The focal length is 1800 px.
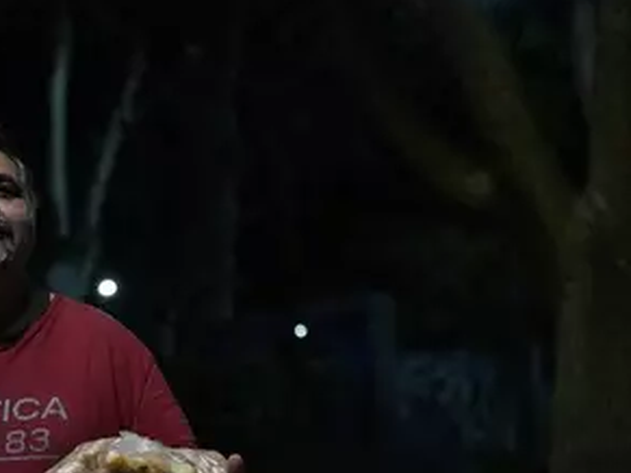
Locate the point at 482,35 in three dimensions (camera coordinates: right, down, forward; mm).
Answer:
(838, -1010, 9128)

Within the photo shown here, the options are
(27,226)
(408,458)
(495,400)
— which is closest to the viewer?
(27,226)

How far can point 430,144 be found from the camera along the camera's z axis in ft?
30.8

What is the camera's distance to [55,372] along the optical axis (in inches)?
119

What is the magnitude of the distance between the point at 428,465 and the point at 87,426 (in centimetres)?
2300

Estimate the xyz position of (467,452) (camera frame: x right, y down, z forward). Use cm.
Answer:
(229, 326, 2737)

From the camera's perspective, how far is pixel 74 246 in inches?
814

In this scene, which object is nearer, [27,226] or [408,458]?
[27,226]

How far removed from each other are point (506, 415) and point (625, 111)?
2170cm

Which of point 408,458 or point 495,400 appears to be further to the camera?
point 495,400

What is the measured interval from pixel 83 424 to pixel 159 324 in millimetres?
18219

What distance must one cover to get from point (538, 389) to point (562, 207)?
22035 mm

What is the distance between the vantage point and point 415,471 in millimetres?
25408

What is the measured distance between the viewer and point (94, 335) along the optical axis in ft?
10.2

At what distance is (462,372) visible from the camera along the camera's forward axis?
29.7 meters

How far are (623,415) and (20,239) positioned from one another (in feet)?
19.5

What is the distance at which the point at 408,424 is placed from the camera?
27.7 m

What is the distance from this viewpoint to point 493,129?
915 centimetres

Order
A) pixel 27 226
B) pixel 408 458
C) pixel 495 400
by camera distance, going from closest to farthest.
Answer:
pixel 27 226, pixel 408 458, pixel 495 400

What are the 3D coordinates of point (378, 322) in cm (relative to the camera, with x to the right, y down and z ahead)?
(105, 144, 3025)

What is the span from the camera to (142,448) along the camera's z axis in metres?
2.79

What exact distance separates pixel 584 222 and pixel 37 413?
6.03 m
